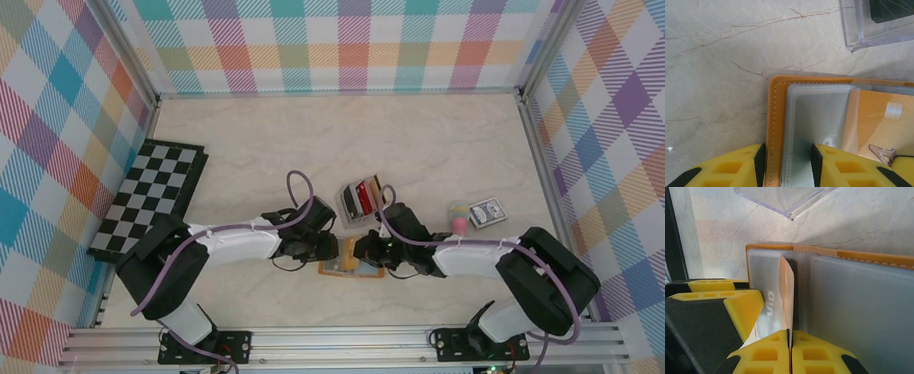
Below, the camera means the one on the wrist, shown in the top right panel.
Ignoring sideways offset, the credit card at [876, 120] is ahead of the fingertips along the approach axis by 1.2 cm.
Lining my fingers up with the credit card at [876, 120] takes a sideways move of 5.7 cm to the right.
